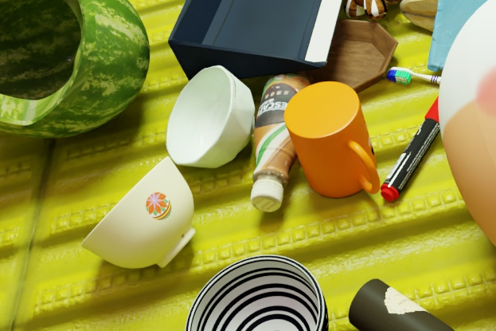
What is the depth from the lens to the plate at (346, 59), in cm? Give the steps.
Edges: (302, 75), (396, 41)
Real size across the view ~ 12.3 cm
Size in pixels = sqrt((396 - 302)**2 + (75 - 41)**2) = 100 px
Focal length ~ 730 px
Depth = focal length * real size / size in pixels = 730 * 12.3 / 100 = 89.8 cm
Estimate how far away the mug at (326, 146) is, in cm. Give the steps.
Edges: (314, 83), (346, 196)
Real size across the view ~ 12.0 cm
Size in pixels = sqrt((346 - 314)**2 + (196 - 83)**2) = 117 px
Depth = focal length * real size / size in pixels = 730 * 12.0 / 117 = 74.9 cm
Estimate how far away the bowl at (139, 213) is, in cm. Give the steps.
Edges: (86, 249), (174, 162)
Real size across the view ~ 12.4 cm
Size in pixels = sqrt((174 - 86)**2 + (249 - 162)**2) = 124 px
Depth = focal length * real size / size in pixels = 730 * 12.4 / 124 = 73.0 cm
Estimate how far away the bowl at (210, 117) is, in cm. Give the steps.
Edges: (210, 66), (210, 168)
Real size across the view ~ 11.5 cm
Size in pixels = 168 - 66 = 102 px
Depth = focal length * real size / size in pixels = 730 * 11.5 / 102 = 82.3 cm
